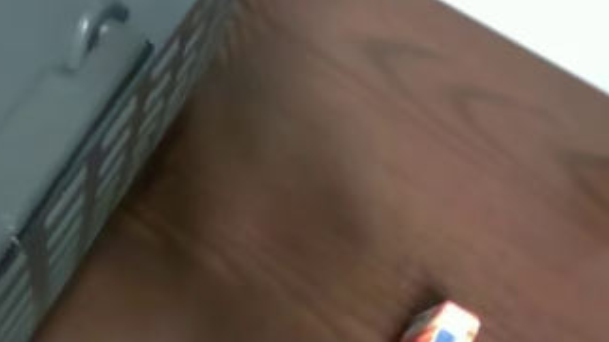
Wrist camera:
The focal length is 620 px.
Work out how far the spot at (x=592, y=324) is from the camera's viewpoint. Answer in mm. 477
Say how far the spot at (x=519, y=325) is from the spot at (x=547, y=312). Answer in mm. 29
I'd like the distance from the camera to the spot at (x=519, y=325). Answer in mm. 458
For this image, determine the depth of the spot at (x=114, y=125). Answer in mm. 221
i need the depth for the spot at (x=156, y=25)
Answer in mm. 151
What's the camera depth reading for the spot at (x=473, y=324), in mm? 388
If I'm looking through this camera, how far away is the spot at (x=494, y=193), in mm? 511
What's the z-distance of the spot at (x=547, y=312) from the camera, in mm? 470
